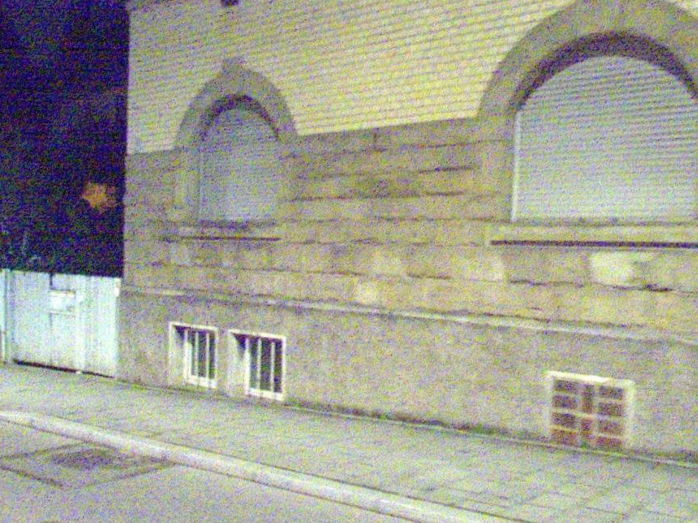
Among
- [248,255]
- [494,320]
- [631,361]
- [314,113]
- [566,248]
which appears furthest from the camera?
[248,255]

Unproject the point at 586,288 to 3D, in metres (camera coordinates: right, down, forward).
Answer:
(1.94, 0.22, 6.56)

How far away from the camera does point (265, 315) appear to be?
29.9 ft

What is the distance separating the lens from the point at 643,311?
20.4 feet

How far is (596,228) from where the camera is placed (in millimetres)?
6469

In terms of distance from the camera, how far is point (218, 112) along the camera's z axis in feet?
33.4

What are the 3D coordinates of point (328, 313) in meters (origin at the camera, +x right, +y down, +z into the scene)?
(-0.21, 0.53, 8.47)

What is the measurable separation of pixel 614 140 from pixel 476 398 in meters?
2.46

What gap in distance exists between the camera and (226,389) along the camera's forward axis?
961cm

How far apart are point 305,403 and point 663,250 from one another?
13.4ft

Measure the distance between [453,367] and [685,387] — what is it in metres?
2.12

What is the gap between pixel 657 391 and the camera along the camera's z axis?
606 cm

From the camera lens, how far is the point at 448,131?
753cm

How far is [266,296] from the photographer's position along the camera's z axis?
30.2 feet

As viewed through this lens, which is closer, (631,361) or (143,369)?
(631,361)

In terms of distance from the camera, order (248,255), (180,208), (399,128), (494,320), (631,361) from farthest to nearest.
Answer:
(180,208) > (248,255) > (399,128) > (494,320) > (631,361)

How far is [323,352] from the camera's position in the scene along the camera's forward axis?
850cm

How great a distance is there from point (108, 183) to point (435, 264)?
730 inches

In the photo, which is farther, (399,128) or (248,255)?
(248,255)

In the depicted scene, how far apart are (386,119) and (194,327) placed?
3.72 m

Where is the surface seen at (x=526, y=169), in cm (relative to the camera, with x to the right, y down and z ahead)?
(159, -79, 723)

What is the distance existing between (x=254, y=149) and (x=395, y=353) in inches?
129
